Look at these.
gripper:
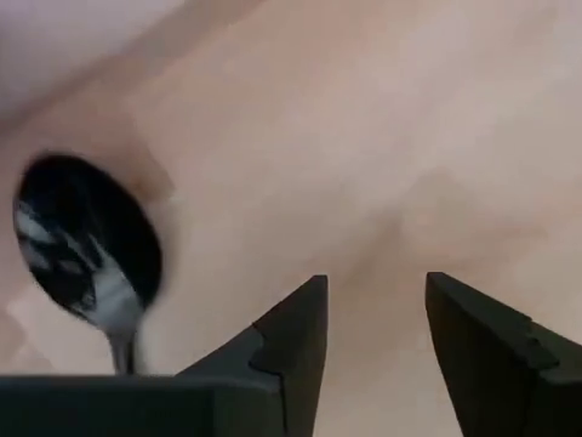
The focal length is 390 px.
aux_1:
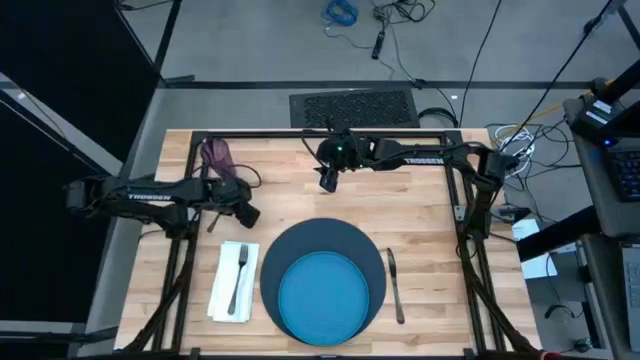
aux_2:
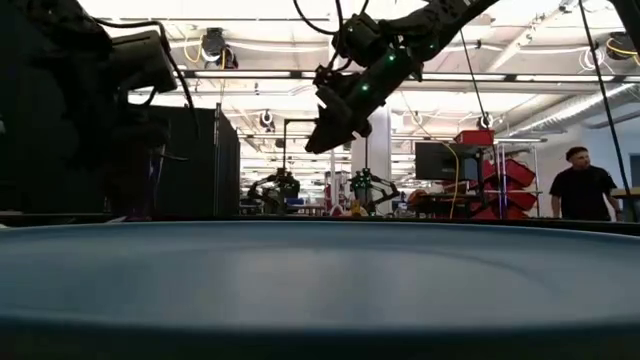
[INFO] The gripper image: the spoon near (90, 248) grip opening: 0.052 m
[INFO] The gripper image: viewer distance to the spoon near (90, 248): 0.114 m
